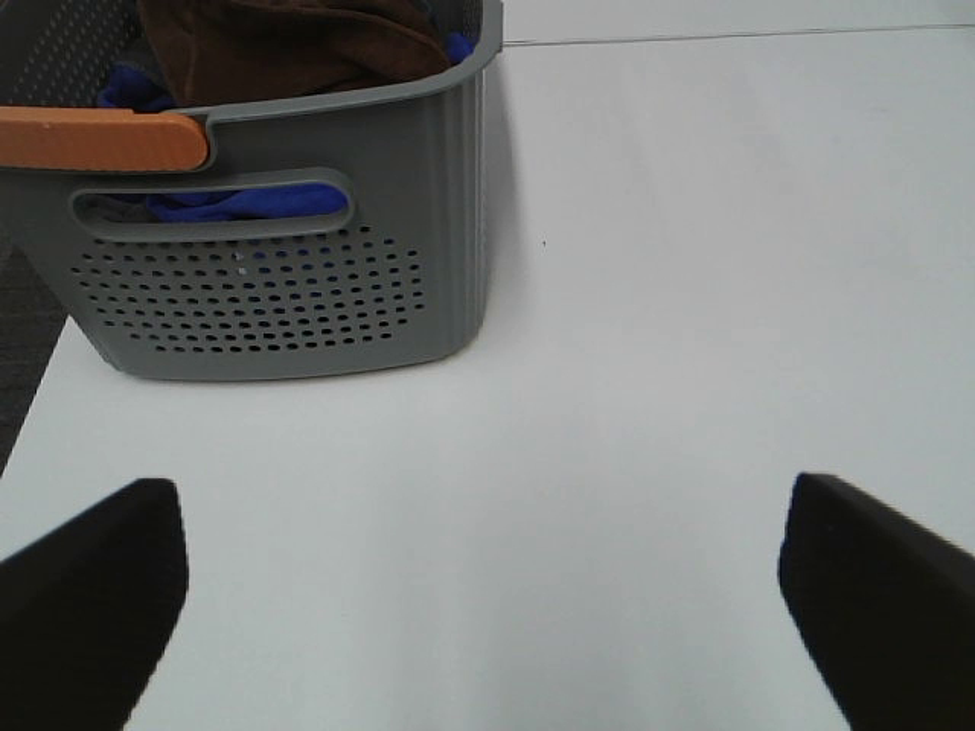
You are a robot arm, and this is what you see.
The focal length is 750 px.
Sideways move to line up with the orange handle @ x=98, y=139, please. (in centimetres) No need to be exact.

Left: 15 centimetres.

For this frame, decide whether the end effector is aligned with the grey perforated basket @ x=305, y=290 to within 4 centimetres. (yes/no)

No.

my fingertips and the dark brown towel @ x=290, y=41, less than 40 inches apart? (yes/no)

Yes.

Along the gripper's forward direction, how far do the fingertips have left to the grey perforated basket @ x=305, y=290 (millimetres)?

Approximately 270 millimetres.

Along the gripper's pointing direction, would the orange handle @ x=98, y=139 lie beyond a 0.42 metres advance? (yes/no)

No.

